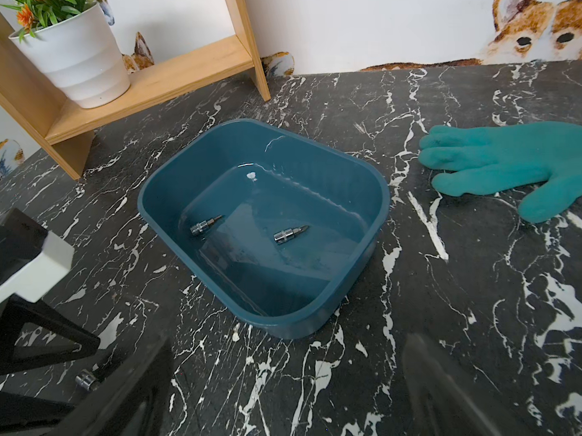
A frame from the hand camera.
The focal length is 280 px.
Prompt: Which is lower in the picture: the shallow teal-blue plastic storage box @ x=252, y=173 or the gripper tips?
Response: the gripper tips

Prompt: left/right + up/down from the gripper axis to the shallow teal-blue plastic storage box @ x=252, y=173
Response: left by 5.3 centimeters; down by 6.6 centimeters

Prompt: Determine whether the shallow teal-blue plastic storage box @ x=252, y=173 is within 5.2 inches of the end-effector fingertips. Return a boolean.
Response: false

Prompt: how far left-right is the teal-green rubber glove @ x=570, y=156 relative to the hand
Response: right by 26.9 centimeters

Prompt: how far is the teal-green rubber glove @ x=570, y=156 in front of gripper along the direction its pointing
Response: ~19.5 centimeters

